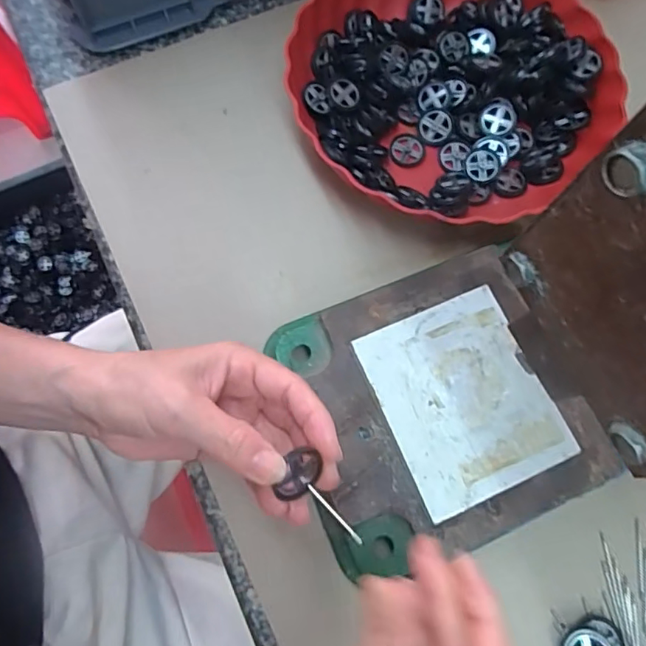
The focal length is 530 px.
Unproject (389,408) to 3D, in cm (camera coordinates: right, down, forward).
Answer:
(3.7, 4.7, 30.3)

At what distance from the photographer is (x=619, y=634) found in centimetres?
32.4

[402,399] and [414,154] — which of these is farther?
[414,154]

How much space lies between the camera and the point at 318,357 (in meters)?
0.334

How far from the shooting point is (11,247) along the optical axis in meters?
1.023

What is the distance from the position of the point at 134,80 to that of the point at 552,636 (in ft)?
1.589

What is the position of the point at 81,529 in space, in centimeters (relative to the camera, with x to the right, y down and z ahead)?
(-18.3, 15.5, 41.2)

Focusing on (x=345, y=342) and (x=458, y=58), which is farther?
(x=458, y=58)

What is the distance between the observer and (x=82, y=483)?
0.439 metres

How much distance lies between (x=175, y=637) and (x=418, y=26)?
0.547m

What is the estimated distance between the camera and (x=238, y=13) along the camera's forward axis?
1.428 feet

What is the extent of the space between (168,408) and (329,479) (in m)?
0.087

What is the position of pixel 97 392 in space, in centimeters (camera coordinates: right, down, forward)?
(-11.1, 3.4, 26.3)

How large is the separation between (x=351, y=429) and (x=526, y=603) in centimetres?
14.5

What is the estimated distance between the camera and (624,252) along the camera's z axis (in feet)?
0.400

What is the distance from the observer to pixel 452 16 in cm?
43.1

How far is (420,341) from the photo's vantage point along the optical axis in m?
0.315

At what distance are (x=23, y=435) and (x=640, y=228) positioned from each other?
1.496 ft

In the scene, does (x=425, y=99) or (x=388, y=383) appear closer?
(x=388, y=383)

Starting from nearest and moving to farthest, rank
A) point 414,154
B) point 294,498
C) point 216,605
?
1. point 294,498
2. point 414,154
3. point 216,605

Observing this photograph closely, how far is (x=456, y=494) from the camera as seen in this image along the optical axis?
29.4cm

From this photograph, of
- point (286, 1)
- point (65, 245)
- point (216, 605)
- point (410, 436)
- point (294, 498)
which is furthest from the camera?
point (65, 245)

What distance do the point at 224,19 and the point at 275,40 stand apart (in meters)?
0.050
